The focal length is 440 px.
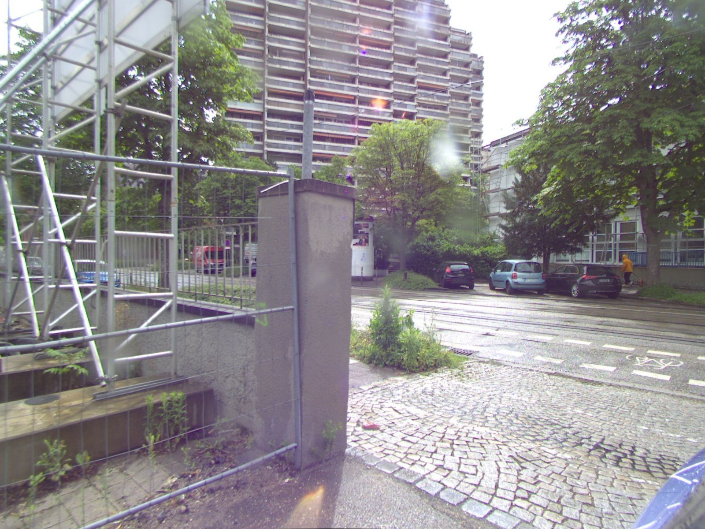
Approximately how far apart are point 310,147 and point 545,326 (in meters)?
8.90

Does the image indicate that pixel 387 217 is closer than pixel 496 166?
Yes

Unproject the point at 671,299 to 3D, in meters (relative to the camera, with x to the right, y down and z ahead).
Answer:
(12.07, 1.29, 17.13)

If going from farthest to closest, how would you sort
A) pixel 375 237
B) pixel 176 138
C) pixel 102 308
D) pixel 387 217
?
pixel 375 237 > pixel 387 217 > pixel 102 308 > pixel 176 138

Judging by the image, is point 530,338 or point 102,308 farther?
point 530,338

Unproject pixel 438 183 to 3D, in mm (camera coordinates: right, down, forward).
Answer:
(5059, -4614, 26160)

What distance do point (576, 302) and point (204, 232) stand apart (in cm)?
1587

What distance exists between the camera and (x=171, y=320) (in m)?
4.53

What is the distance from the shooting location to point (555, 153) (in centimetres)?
1834

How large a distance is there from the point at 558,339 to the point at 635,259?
2297 centimetres

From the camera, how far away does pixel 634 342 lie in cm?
886

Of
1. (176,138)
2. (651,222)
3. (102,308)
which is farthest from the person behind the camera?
(651,222)

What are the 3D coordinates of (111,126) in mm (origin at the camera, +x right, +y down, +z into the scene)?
(-1890, -1041, 3336)

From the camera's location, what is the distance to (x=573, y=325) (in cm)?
1039

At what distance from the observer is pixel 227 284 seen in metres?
4.07

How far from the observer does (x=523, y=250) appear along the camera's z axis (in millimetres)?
28073

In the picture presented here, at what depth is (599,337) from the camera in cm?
914

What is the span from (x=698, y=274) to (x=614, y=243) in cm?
713

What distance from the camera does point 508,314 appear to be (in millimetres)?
12621

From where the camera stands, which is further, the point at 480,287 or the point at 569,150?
the point at 480,287

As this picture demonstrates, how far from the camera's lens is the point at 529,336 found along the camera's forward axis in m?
9.41

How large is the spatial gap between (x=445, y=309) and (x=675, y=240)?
22.0 meters

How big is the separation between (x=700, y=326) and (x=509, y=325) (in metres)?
4.39
